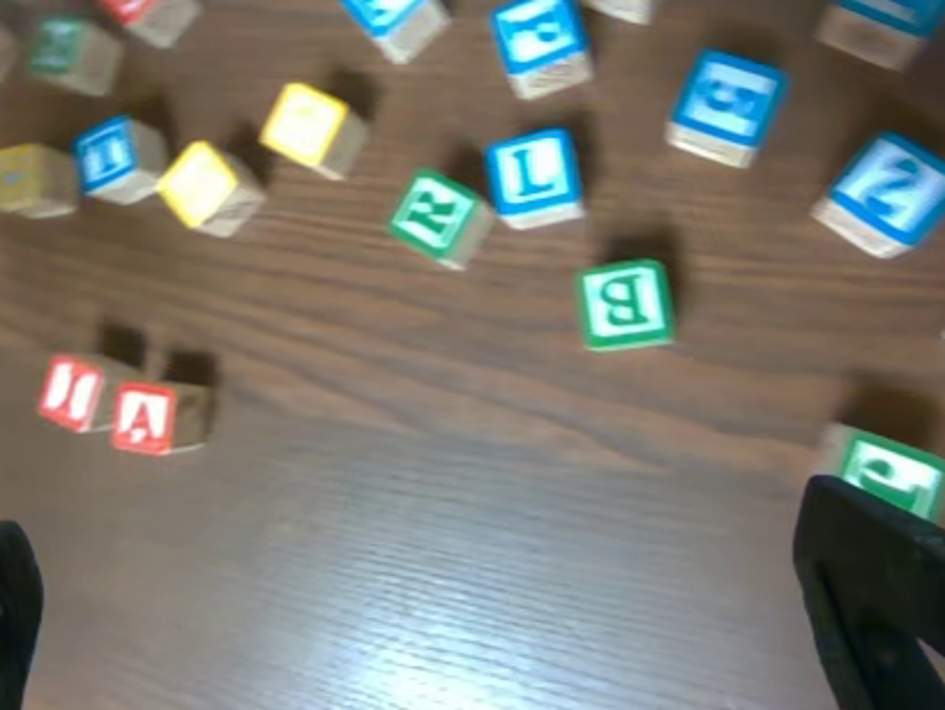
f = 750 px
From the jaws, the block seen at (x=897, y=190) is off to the right as seen in the photo.
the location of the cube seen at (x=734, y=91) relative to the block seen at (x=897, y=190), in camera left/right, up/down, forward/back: 4.6 centimetres left, 3.9 centimetres up and 2.1 centimetres forward
